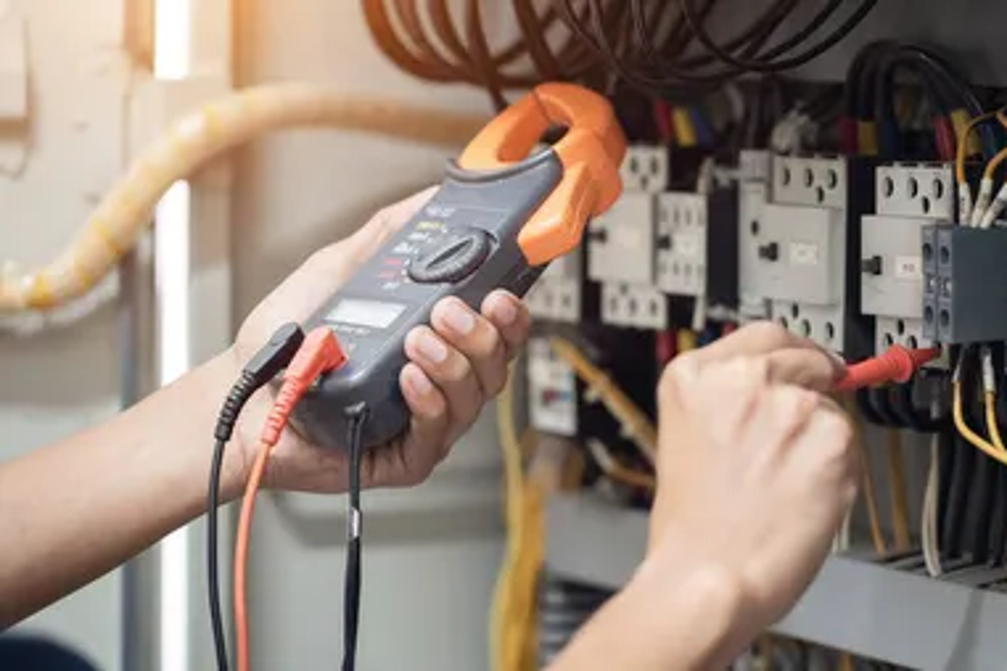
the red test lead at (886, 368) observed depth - 4.3 feet
